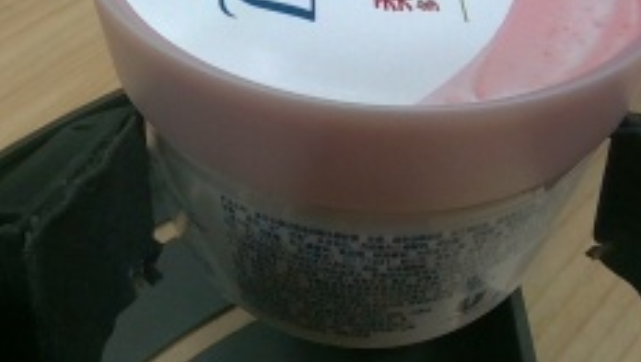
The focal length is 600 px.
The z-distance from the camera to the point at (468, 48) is 7 centimetres.
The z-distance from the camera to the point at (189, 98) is 7 centimetres.
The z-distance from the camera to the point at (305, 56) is 7 centimetres.
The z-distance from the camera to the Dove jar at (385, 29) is 7 centimetres.
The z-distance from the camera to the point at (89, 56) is 26 centimetres.
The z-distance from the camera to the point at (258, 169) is 7 centimetres.
